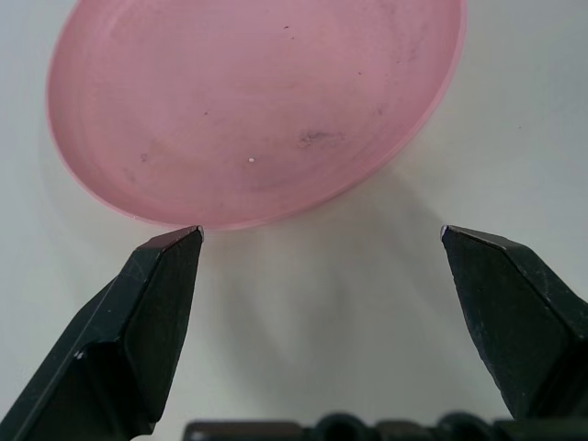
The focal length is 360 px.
How distant is the pink plate near [257, 102] from point [232, 311]? Answer: About 0.102 meters.
How distant is point [281, 299] from point [97, 398]? Answer: About 0.095 meters.
How distant is point [156, 75] from point [126, 173]? Answer: About 0.060 meters.
